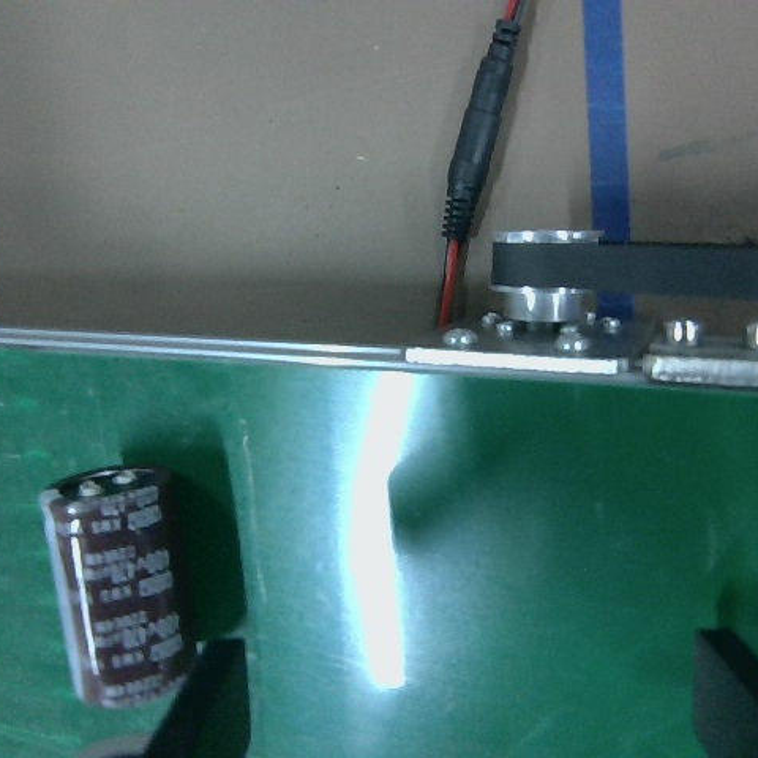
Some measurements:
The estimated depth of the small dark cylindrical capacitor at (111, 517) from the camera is 17.1cm.
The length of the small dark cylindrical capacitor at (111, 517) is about 5.8cm.
